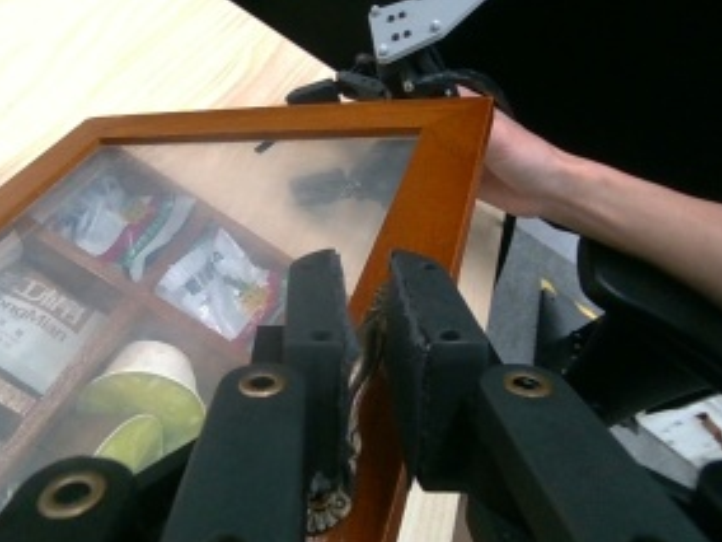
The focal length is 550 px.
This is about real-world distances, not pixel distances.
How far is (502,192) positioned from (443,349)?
1.175ft

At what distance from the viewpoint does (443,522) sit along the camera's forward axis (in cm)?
31.3

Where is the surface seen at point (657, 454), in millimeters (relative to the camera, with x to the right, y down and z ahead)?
(773, 481, 1526)

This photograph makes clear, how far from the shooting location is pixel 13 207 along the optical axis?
22.7cm

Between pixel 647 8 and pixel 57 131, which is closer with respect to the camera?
pixel 57 131

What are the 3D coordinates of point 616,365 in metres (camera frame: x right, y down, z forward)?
(0.215, 0.080, 0.488)

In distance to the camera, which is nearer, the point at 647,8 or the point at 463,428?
the point at 463,428

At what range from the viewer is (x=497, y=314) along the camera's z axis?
1.52 metres

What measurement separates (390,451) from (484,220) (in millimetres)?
417

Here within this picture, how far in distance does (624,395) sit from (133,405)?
455mm

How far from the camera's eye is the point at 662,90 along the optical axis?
33.83 inches

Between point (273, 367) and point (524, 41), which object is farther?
point (524, 41)

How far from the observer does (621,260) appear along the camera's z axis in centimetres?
43.5

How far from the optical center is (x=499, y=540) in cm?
7.2

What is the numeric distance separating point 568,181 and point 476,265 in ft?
0.32

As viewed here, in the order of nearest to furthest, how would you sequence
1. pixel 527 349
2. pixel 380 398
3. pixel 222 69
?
pixel 380 398 < pixel 222 69 < pixel 527 349

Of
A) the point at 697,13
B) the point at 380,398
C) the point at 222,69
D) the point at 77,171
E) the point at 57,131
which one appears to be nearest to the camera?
the point at 380,398

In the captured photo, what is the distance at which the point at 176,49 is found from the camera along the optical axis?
0.42 meters

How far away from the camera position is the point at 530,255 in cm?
176.2

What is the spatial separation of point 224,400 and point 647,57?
3.063 ft

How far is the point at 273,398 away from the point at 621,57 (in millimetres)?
924

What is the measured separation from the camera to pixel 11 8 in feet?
1.16

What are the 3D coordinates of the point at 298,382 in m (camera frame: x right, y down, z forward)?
(-0.008, 0.015, 0.072)
